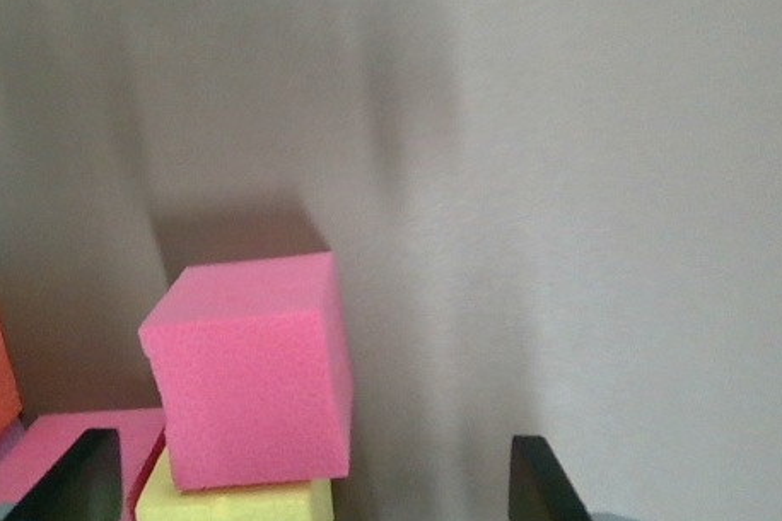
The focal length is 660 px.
> to get to the dark pink block at pixel x=245, y=339, which way does the gripper go and how far on each axis
2.5 cm to the left, 2.2 cm up, 4.1 cm forward.
